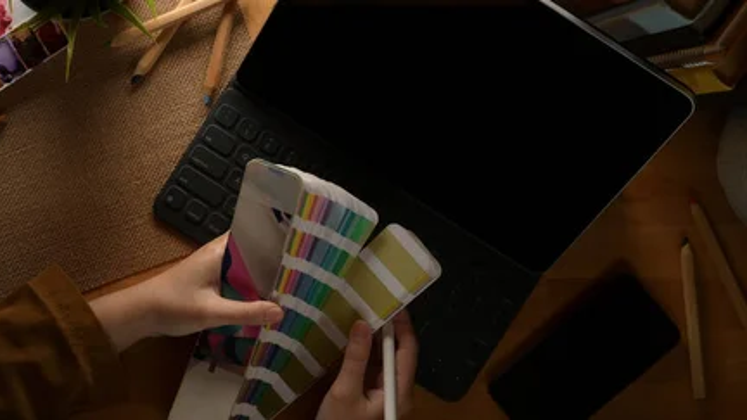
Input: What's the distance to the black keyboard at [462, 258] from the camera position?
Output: about 95.0 centimetres
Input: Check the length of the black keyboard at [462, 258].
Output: about 25.8 centimetres
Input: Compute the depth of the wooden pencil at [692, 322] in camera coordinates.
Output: about 97.6 centimetres
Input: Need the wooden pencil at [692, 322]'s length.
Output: about 11.5 centimetres
